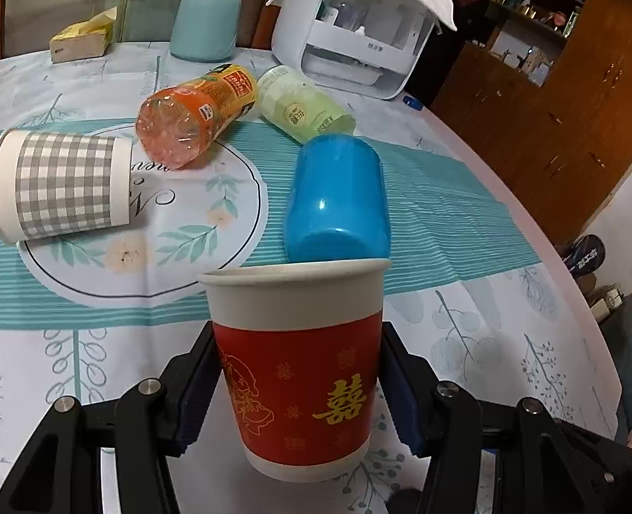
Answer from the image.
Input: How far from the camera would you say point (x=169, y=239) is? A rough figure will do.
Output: The camera is 18 centimeters from point (x=169, y=239).
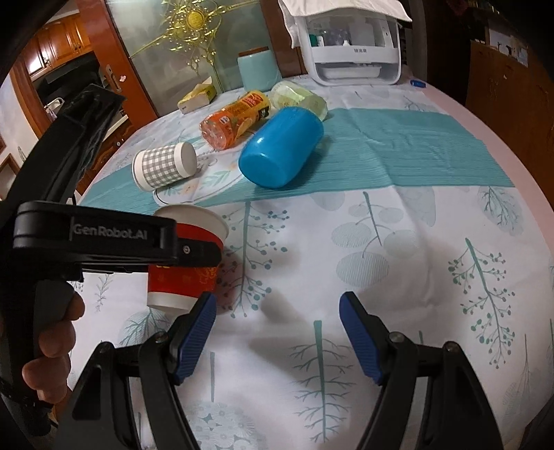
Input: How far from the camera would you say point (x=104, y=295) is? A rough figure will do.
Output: The camera is 20 centimeters from point (x=104, y=295).
